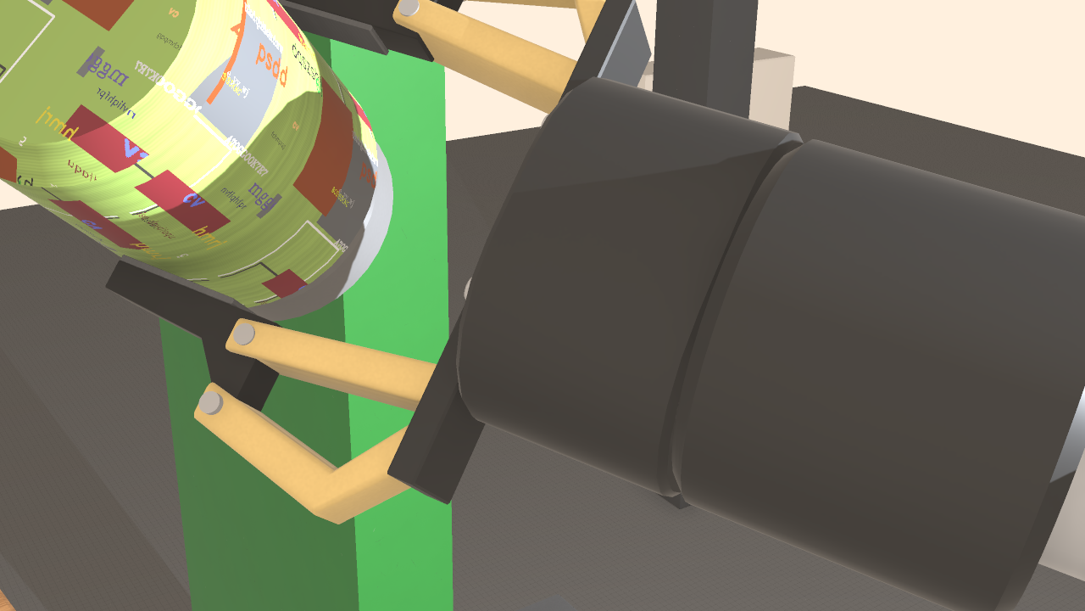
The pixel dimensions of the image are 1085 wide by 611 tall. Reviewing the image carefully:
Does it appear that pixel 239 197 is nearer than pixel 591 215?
No

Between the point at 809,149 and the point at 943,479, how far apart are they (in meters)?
0.06

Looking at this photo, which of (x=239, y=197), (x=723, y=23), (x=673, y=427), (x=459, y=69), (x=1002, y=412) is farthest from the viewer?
(x=723, y=23)

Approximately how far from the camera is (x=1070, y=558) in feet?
0.65

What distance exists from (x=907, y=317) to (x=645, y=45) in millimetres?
98

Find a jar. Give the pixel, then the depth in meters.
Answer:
[195,143], 0.229 meters

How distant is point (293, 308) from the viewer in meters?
0.30

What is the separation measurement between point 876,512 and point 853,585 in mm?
2176

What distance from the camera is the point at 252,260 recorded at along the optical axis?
269 millimetres

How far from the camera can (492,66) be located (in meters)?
0.26

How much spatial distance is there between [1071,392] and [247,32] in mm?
156

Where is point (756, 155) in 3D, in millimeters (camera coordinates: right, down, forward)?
(37, -26, 214)

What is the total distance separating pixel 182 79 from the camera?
222mm

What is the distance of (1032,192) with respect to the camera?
14.970 ft

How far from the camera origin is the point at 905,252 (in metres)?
0.19

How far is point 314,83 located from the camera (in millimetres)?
261

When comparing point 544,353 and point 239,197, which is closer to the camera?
point 544,353

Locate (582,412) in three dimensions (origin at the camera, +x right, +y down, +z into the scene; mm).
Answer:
(7, 18, 213)
